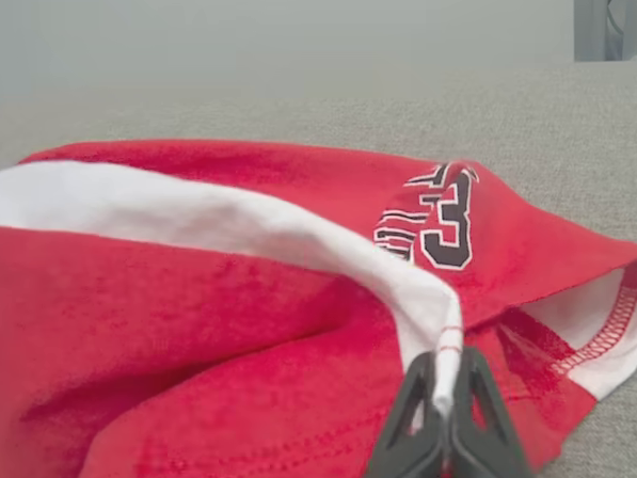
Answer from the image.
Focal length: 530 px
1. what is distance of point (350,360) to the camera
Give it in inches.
about 4.7 in
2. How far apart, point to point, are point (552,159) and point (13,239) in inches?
about 7.5 in
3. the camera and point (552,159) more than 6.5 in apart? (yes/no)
yes
